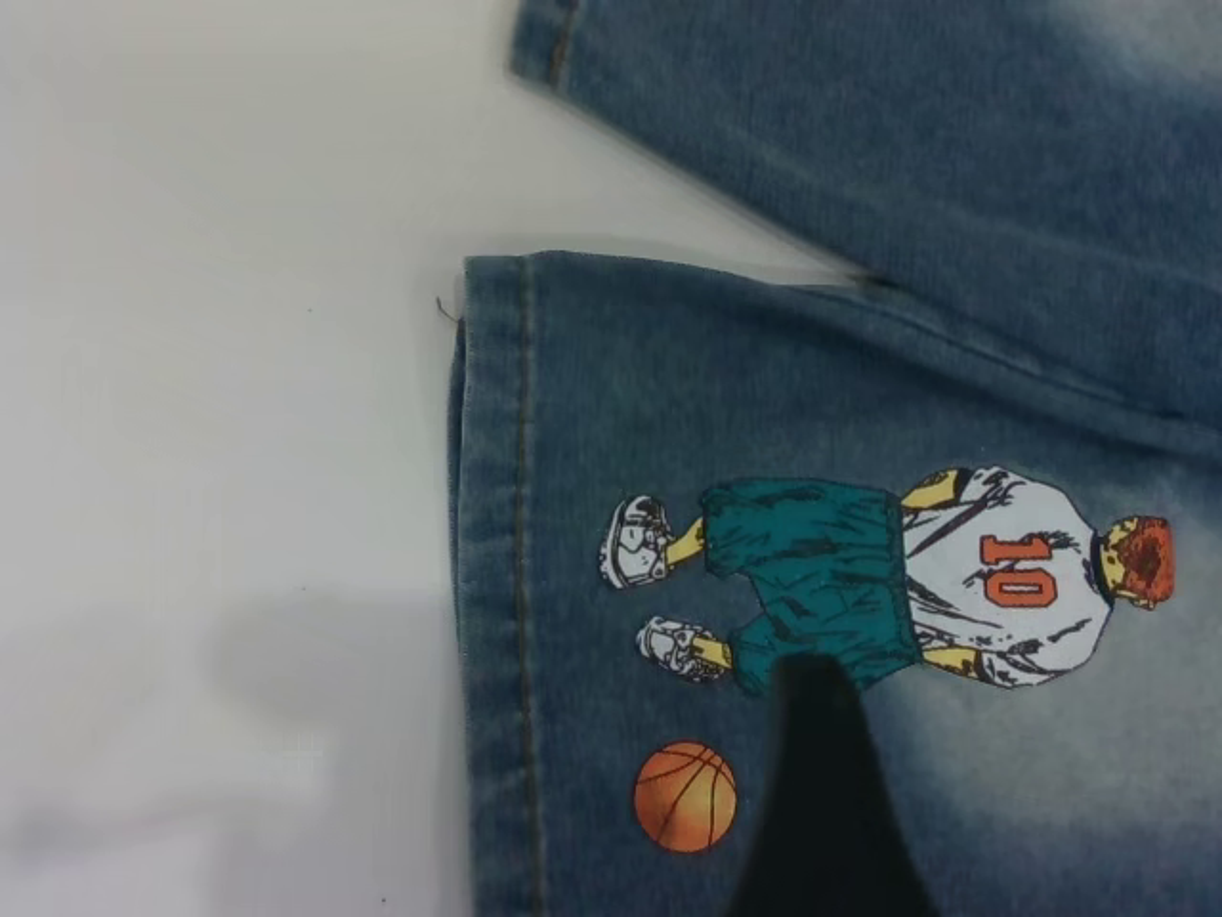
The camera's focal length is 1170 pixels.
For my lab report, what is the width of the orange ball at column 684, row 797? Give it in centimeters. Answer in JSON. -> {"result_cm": 2.7}
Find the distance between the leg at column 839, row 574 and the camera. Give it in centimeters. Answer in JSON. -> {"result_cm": 32.3}
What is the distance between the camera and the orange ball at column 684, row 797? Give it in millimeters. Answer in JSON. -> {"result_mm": 300}
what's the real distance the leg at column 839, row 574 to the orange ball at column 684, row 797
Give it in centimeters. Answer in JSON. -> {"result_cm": 7.4}
